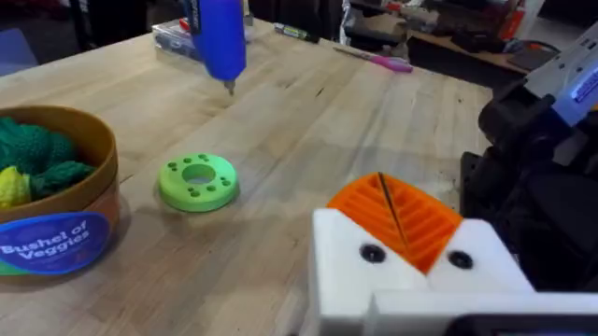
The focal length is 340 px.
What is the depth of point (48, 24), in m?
2.835
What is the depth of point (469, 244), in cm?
12.0
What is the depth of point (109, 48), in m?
0.666
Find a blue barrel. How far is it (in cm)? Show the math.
Pixel: (215, 37)
Endpoints: (194, 48), (245, 43)
Size in the image = sqrt((245 - 194)**2 + (48 - 43)**2) = 51 px
True size ~ 4.3 cm
Depth = focal length * true size / size in the image = 340 * 4.3 / 51 = 28.7 cm
